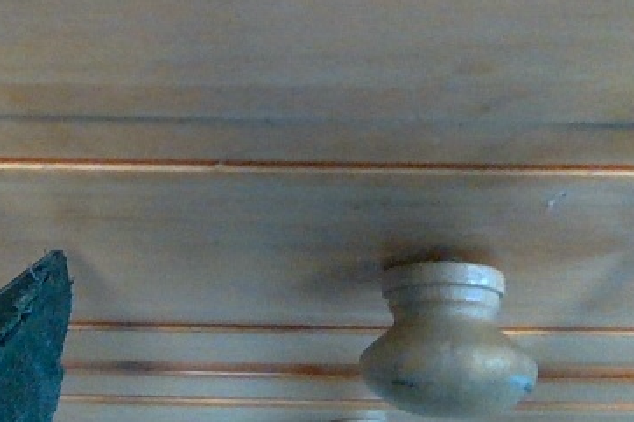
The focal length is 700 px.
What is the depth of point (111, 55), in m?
0.06
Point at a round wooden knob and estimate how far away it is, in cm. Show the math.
Pixel: (443, 363)
Endpoints: (449, 263), (449, 415)
Apparent size = 415 − 263 = 152 px
Physical size ≈ 2.2 cm
Distance from the camera = focal length × physical size / apparent size = 700 × 2.2 / 152 = 10.1 cm
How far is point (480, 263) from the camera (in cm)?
10.5
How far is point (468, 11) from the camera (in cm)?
5.7
